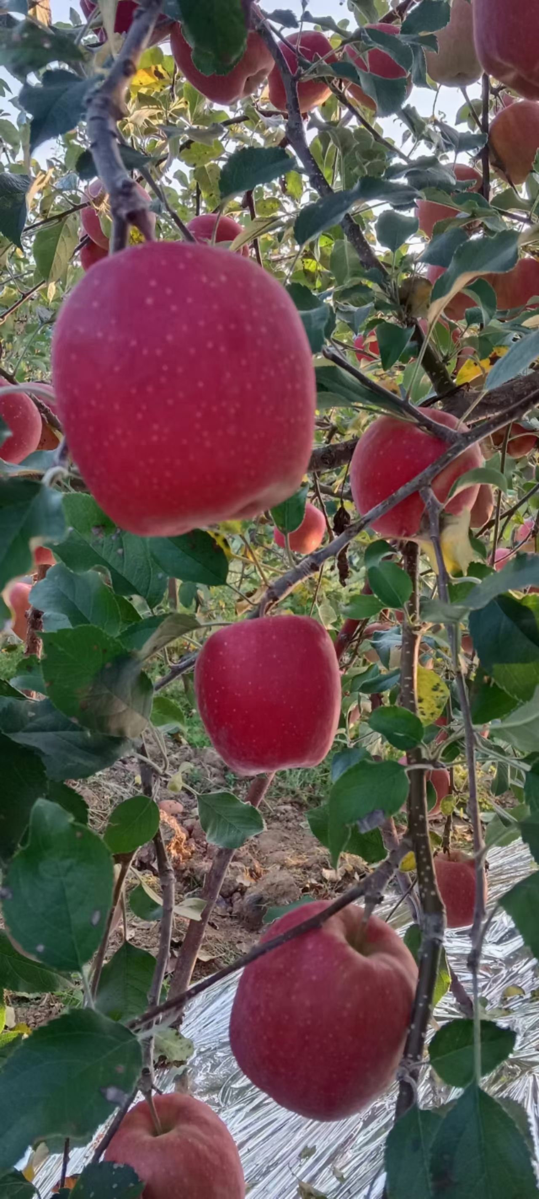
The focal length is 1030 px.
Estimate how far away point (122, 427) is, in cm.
29.4
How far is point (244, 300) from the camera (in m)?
0.30
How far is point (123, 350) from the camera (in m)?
0.29
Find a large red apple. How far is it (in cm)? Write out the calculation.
Pixel: (183, 387)
Edges: (145, 243), (217, 521)
Size in pixels = √((217 − 145)² + (521 − 243)²) = 287 px
Actual size ≈ 8.3 cm
Distance = focal length × actual size / size in pixels = 1030 × 8.3 / 287 = 29.8 cm
